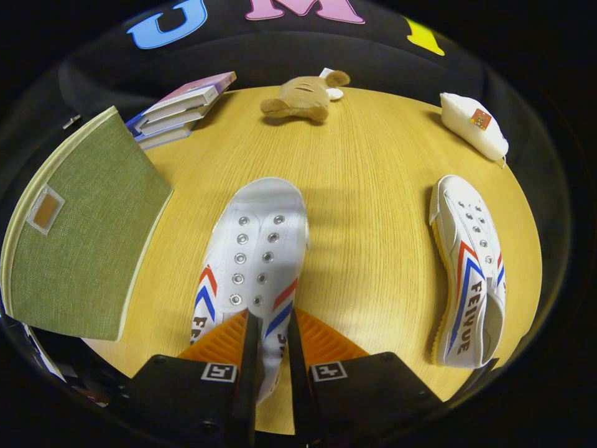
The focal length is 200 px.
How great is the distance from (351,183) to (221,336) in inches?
8.91

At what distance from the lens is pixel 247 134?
333 millimetres

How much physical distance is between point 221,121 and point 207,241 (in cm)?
34.2

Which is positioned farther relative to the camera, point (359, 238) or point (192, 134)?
point (192, 134)

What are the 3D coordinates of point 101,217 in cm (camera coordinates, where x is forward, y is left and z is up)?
(13.8, 20.3, 1.1)

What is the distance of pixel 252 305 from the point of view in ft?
0.431

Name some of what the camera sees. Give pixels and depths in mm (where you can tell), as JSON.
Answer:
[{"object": "green fabric storage box", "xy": [83, 236]}, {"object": "small white pouch", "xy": [474, 124]}, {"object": "brown plush toy", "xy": [303, 96], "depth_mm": 295}, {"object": "round wooden table", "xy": [369, 186], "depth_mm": 239}]

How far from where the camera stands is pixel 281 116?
311mm

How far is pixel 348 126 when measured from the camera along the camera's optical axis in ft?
1.066

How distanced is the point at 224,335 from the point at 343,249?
13.9cm

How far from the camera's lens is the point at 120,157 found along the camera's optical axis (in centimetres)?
15.0

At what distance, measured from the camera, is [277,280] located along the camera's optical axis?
13.9cm

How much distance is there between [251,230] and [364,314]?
129 millimetres

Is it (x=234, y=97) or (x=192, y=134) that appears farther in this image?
(x=234, y=97)

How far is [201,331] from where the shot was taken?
11.9 cm

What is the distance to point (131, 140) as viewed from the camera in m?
0.160

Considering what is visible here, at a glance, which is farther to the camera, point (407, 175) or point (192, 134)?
point (192, 134)

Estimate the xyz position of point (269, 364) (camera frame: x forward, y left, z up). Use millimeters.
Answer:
(104, 16, -107)
